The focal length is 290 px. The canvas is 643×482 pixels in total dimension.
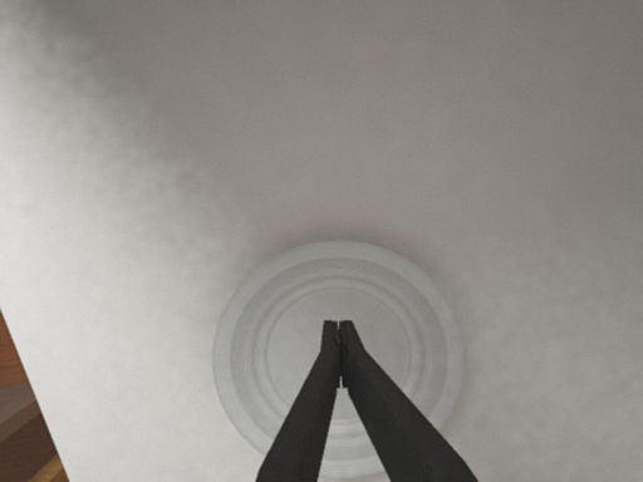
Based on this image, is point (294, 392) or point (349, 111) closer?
point (349, 111)

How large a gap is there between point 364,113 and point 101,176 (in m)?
0.242

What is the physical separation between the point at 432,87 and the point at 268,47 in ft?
0.470

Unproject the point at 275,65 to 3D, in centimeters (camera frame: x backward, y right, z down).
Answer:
(-24.5, -3.9, -14.9)

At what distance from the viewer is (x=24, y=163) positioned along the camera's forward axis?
261mm

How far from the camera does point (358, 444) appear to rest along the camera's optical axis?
0.278m

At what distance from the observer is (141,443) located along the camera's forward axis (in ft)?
0.970

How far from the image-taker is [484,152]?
0.251m

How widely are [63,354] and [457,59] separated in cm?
45.5

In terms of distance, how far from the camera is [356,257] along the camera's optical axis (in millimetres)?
250

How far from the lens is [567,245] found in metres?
0.260

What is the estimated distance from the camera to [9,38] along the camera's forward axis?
247 mm

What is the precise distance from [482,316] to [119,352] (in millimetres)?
351

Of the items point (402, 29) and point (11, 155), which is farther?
point (11, 155)

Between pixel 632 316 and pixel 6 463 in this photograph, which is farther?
pixel 6 463

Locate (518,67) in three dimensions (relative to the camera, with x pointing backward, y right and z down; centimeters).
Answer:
(-24.1, 16.4, -14.6)

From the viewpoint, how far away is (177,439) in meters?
0.294
